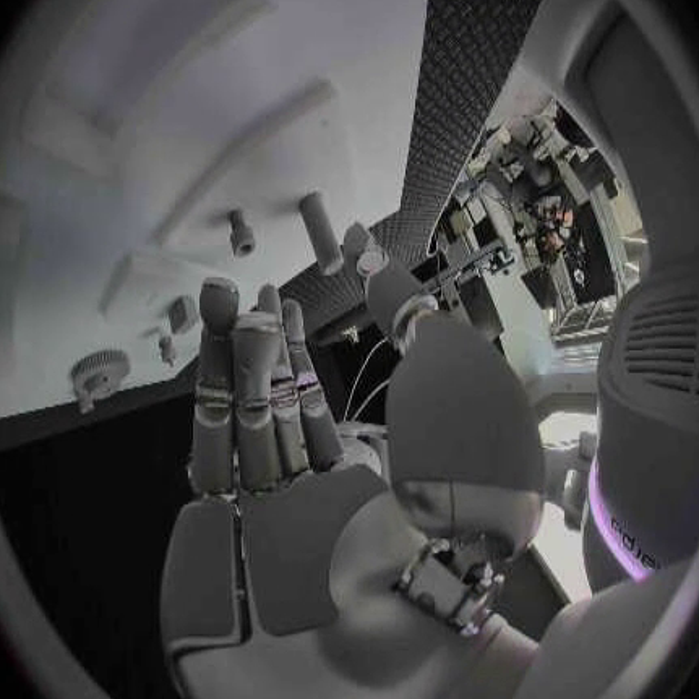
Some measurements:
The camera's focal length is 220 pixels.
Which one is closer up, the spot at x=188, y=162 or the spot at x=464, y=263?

spot at x=188, y=162

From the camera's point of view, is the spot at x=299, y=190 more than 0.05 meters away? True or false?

True

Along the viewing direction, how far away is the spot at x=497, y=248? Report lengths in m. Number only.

1.023

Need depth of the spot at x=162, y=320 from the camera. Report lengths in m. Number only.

0.139

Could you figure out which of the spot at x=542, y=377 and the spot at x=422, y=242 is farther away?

spot at x=542, y=377

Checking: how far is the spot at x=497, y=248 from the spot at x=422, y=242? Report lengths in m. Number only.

0.981

